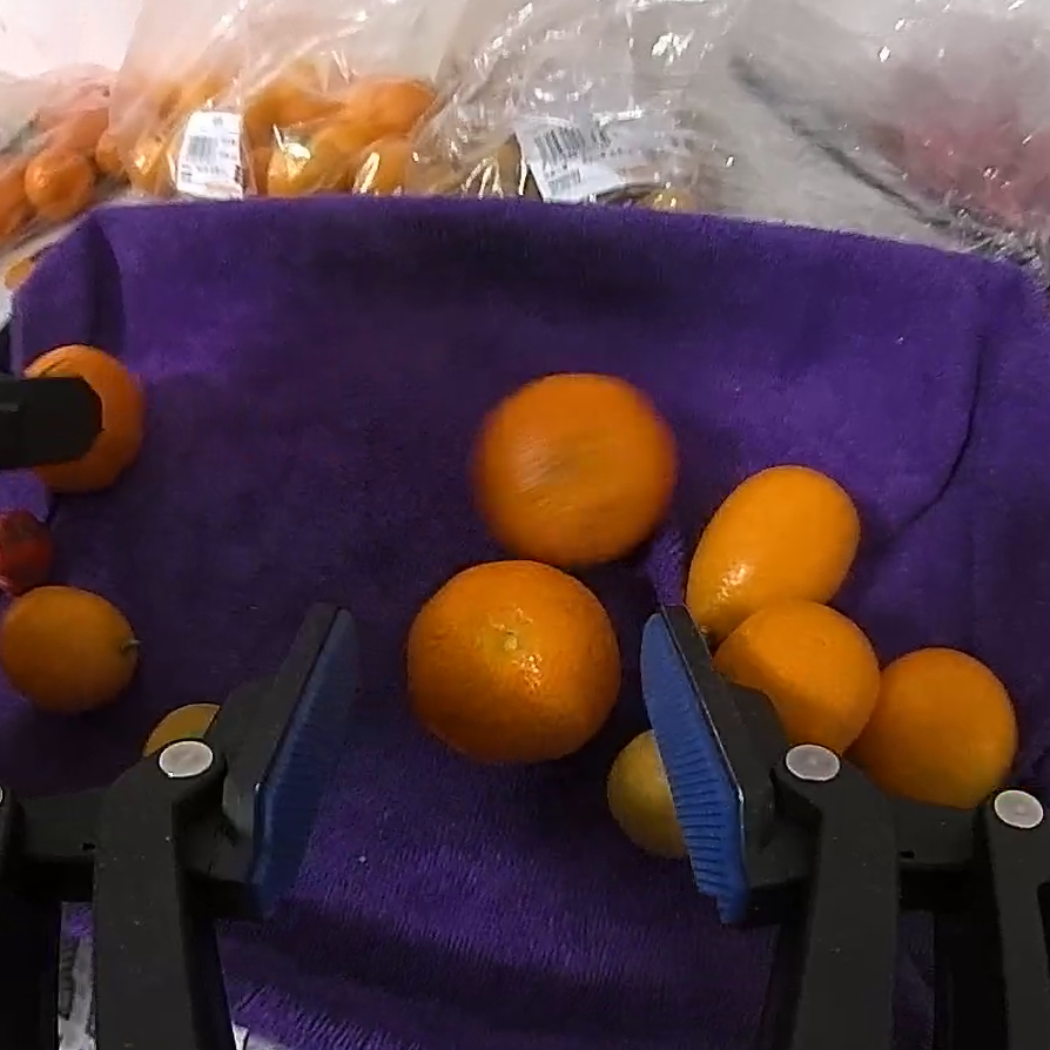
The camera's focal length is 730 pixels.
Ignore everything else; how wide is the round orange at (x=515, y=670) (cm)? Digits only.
3.5

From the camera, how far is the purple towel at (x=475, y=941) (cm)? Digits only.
11.5

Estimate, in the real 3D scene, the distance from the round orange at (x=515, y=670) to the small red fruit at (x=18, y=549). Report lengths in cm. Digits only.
14.6

